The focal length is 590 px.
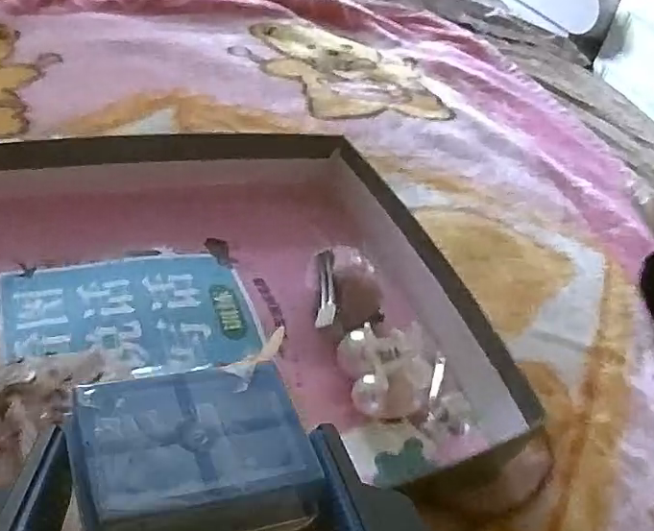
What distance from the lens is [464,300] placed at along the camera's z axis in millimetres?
300

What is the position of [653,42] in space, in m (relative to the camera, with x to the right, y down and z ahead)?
(0.955, -0.616, 1.404)

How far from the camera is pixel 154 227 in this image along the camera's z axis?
0.317 metres

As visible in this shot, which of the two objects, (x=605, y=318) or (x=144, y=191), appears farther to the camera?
(x=605, y=318)

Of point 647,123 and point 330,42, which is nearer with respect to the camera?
point 330,42

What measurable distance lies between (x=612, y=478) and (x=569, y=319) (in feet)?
0.389

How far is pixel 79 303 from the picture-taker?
0.259m

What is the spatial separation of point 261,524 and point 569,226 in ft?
1.438

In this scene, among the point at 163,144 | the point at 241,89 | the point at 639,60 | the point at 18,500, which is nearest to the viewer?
the point at 18,500

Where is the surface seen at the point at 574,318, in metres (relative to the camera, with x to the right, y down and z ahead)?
(0.171, 0.033, 0.377)

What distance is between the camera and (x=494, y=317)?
0.353 meters

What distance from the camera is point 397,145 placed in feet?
1.562

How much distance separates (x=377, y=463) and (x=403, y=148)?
0.292 m

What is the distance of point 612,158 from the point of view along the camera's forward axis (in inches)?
24.43

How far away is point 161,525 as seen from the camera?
0.086m

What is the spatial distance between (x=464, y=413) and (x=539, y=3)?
5.757 ft

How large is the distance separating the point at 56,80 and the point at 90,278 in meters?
0.228

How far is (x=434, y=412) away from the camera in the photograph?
0.918 ft

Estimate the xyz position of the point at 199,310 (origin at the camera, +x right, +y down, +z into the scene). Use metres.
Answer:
(-0.061, 0.022, 0.278)

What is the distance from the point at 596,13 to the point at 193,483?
1.811 m

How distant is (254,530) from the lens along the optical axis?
0.314ft

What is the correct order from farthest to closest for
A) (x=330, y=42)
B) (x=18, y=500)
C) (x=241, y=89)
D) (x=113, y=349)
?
(x=330, y=42) → (x=241, y=89) → (x=113, y=349) → (x=18, y=500)

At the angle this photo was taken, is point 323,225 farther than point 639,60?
No
